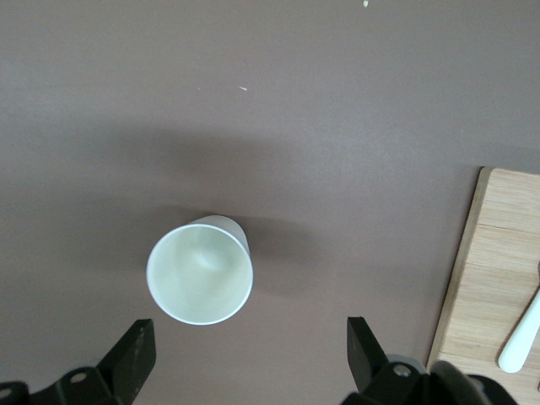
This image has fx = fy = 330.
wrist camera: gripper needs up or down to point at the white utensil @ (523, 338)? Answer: down
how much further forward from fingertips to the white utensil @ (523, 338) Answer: 0.131 m
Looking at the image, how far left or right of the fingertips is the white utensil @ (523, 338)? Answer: right: 0.250 m
